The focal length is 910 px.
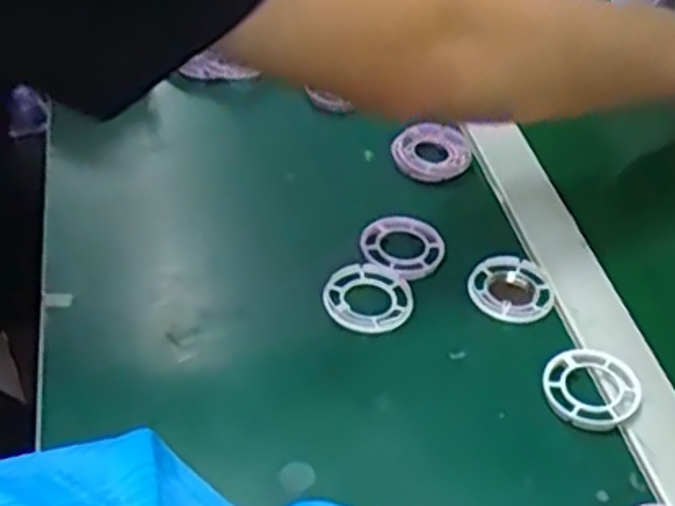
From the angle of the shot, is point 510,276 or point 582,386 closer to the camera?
point 582,386

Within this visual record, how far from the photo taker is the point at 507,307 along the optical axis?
0.551 m

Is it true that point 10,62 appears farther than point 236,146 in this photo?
No

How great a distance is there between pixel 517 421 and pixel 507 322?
0.252ft

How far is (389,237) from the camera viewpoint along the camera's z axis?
0.600 meters

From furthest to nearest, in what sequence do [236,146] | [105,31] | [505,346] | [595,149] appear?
[595,149]
[236,146]
[505,346]
[105,31]

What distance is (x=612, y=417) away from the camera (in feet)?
1.610

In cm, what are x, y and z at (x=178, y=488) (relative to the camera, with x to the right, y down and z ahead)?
(-6.1, 9.2, 35.2)

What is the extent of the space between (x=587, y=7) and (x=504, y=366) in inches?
8.30

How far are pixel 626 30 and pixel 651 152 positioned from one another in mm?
261

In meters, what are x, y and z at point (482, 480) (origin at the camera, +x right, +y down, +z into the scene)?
(0.077, 0.120, 0.472)

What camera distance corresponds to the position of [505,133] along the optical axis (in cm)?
68.8

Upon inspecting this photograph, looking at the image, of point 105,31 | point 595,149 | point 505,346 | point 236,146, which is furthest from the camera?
point 595,149

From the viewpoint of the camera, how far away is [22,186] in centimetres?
61.7

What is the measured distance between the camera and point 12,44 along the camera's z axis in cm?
45.2

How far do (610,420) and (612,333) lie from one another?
0.201ft

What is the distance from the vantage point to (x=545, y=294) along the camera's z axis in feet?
1.850

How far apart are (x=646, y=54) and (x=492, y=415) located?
0.255m

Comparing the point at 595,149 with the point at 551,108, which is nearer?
the point at 551,108

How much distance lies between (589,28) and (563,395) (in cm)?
21.4

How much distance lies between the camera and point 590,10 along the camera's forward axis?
0.527 meters

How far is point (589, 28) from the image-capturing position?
535 millimetres

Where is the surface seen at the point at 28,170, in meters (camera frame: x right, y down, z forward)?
(-0.199, -0.053, 0.601)
